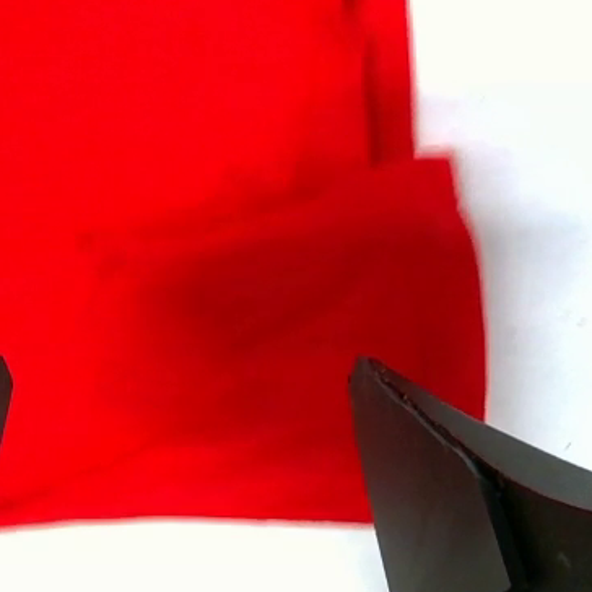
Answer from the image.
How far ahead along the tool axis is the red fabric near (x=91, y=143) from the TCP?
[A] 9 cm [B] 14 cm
A
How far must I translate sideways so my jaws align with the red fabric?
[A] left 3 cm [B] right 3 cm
A
